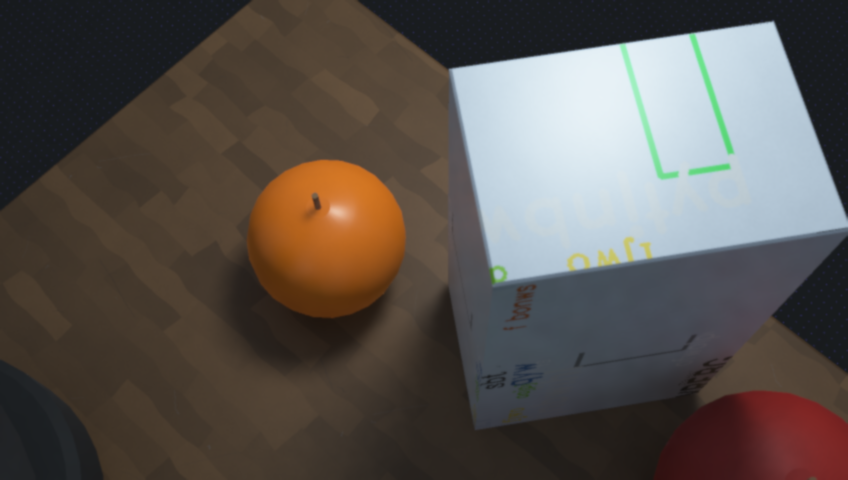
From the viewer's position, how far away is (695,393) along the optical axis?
39.7 cm

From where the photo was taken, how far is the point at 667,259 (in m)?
0.245

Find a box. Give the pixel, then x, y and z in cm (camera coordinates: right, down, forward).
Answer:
(627,217), at (5.3, -0.6, 24.9)

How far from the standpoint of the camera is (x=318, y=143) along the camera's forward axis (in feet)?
1.476

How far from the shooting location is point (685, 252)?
24.4 centimetres

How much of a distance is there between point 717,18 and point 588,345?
0.993m

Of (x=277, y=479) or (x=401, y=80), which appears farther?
(x=401, y=80)

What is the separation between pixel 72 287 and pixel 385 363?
143mm

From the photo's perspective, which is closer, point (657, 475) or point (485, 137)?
point (485, 137)

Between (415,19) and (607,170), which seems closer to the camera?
(607,170)

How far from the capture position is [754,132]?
258mm

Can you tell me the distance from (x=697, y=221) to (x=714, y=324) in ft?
0.231

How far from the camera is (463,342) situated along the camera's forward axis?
1.248 feet

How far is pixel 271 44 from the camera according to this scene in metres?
0.473

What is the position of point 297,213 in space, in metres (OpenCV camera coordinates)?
(-0.049, -0.010, 0.370)

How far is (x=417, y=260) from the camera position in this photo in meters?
0.425

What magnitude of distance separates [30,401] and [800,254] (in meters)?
0.280

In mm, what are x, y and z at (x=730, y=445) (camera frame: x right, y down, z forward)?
(103, 69, 323)
